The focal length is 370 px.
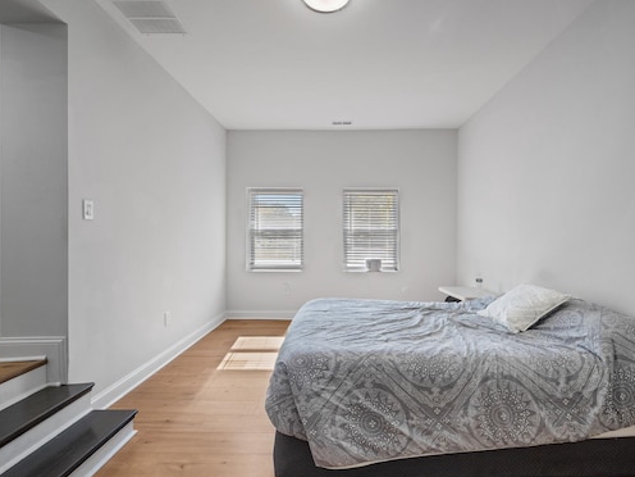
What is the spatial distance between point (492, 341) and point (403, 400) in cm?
69

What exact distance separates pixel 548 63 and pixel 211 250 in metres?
4.14

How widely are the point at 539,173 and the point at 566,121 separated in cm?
49

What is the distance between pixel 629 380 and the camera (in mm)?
1688

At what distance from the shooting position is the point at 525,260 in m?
3.30

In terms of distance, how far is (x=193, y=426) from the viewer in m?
2.43

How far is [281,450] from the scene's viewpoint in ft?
6.01

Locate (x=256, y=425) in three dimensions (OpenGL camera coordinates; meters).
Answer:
(-0.40, -1.23, -2.43)

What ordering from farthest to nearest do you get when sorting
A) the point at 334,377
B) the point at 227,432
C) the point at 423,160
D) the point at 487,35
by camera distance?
the point at 423,160 > the point at 487,35 > the point at 227,432 > the point at 334,377

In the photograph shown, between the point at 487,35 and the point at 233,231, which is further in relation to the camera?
the point at 233,231

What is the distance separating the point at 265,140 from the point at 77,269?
11.5ft

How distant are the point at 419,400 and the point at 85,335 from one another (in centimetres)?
215

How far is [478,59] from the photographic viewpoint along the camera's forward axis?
323cm

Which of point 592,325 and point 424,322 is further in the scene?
point 424,322

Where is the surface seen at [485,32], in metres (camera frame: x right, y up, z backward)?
(1.30, 1.58, -2.79)

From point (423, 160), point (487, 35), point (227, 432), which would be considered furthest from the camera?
point (423, 160)

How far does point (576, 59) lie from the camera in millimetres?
2585

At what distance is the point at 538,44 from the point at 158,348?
4.20 metres

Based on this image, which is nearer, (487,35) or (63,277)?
(63,277)

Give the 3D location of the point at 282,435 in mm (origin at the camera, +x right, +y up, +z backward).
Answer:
(-173, -985, -1833)

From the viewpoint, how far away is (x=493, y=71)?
3.43 m

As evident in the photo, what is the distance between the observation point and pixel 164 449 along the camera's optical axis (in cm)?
218

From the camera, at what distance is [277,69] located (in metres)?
3.50
